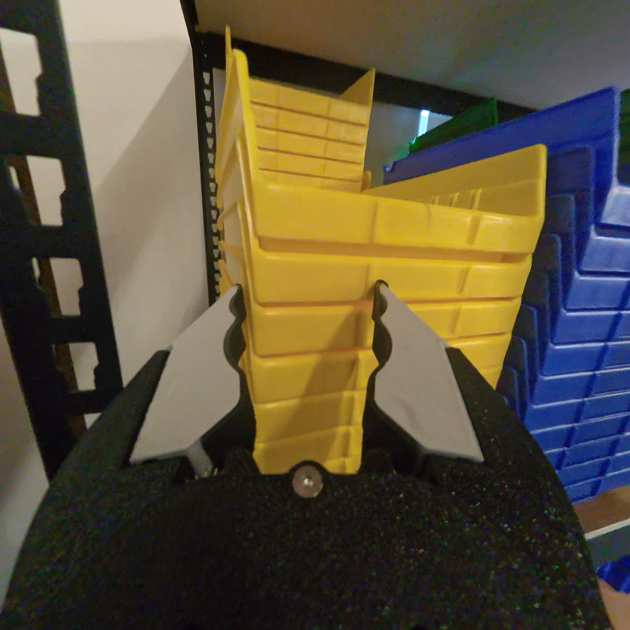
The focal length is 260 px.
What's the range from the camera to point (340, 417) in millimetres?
166 mm
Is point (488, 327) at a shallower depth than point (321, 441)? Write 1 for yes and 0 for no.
0
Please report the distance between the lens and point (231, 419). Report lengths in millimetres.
68 mm
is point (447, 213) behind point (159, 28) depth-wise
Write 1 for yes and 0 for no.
0
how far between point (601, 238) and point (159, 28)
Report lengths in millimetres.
814 mm
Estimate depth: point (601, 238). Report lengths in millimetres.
175 mm
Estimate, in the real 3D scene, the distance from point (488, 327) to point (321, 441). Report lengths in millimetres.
145 mm
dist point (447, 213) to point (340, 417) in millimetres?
137 mm
